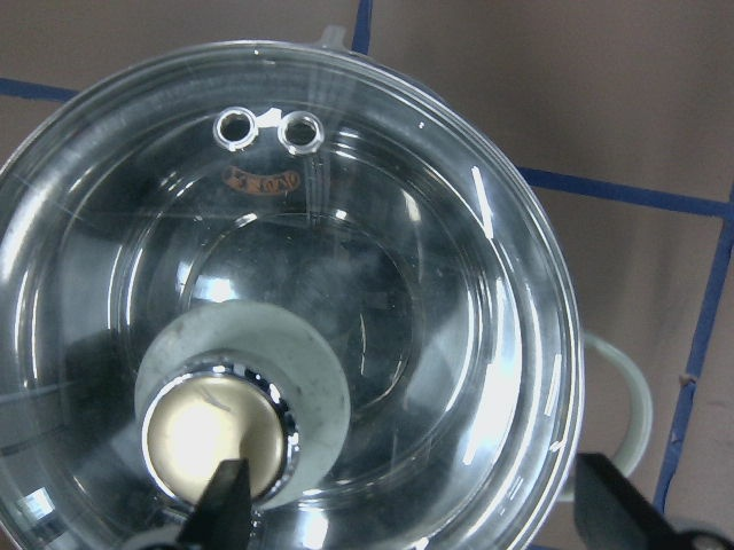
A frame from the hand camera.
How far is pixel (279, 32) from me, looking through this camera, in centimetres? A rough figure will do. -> Roughly 32 centimetres.
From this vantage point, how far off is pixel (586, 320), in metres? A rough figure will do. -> The camera is 0.33 metres from pixel (586, 320).
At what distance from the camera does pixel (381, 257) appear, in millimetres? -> Looks like 290 millimetres.
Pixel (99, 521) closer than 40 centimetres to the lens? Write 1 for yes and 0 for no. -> 1
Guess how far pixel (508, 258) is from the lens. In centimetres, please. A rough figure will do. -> Somewhere near 21 centimetres.
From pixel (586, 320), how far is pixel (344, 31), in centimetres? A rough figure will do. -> It comes to 23 centimetres.
